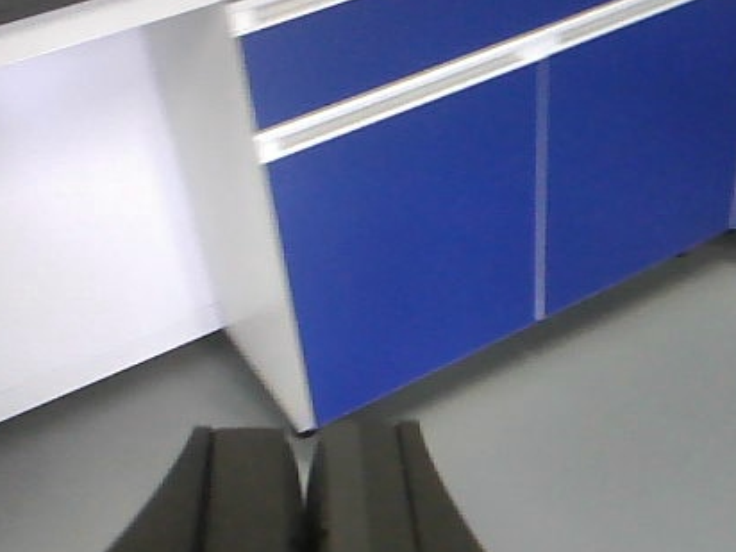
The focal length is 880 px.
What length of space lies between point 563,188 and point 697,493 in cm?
41.7

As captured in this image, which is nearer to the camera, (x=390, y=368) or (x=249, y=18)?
(x=249, y=18)

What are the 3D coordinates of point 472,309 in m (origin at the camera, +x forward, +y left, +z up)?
(1.229, -0.143, -0.047)

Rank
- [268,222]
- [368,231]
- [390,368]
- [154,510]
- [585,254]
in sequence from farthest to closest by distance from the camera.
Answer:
[585,254] > [390,368] > [368,231] > [268,222] > [154,510]

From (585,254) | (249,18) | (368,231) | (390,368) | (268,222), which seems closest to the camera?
(249,18)

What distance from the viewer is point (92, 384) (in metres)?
1.390

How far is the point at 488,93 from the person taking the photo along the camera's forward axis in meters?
1.052

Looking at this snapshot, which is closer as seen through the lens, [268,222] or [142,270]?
[268,222]

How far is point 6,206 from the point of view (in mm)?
1172

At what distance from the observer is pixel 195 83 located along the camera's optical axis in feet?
3.303

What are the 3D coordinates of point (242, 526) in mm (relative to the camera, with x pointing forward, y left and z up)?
(96, 14, -27)

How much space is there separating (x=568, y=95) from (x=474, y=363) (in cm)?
43.5

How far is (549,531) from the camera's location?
1116 mm

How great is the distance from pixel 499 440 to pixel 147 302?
57.3 cm

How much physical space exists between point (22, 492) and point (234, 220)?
512 mm

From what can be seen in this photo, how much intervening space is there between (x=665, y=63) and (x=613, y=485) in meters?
0.548

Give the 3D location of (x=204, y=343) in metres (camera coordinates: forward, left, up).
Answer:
(1.443, 0.270, -0.113)

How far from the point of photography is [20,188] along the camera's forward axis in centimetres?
116.9

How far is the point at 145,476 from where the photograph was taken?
124.1cm

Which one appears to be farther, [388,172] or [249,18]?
[388,172]

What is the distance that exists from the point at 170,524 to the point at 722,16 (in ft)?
4.131

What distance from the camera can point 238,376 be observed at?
1.374 meters

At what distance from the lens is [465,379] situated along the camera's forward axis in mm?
1329
